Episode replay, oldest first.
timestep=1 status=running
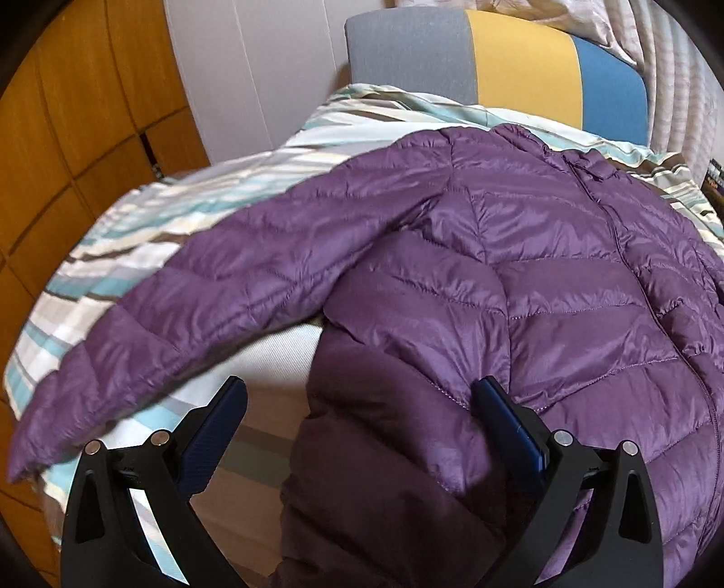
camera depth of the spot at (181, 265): 18.8 cm
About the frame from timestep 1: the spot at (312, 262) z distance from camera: 14.3 cm
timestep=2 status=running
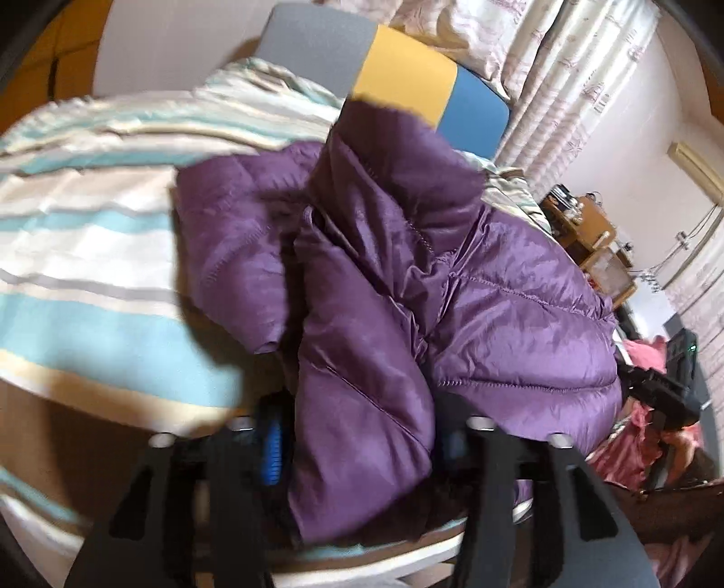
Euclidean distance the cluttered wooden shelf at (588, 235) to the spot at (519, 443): 242.6 cm
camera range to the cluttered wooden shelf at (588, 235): 165.7 cm
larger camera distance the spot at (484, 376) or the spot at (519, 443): the spot at (484, 376)
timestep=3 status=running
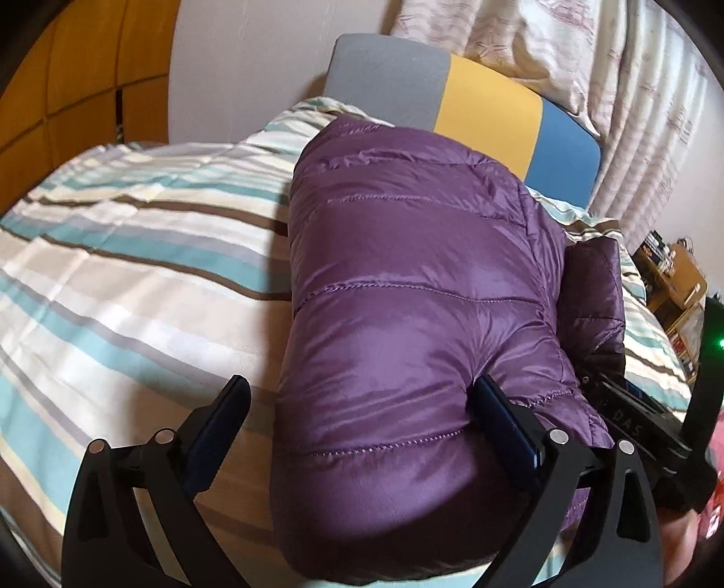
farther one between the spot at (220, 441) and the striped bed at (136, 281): the striped bed at (136, 281)
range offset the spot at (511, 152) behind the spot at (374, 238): 67.0 cm
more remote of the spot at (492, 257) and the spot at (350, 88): the spot at (350, 88)
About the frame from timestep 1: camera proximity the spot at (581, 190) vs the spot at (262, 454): the spot at (262, 454)
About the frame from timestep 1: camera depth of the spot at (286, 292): 13.7 cm
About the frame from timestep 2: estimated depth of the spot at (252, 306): 10.5 cm
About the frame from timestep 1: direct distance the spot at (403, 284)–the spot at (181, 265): 17.5 cm
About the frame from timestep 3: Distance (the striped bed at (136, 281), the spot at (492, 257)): 25.0 cm
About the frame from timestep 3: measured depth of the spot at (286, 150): 40.3 cm
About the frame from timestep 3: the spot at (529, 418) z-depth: 7.6 cm
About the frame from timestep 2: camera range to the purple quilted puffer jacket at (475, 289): 14.7 cm
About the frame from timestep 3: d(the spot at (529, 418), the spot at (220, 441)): 10.6 cm
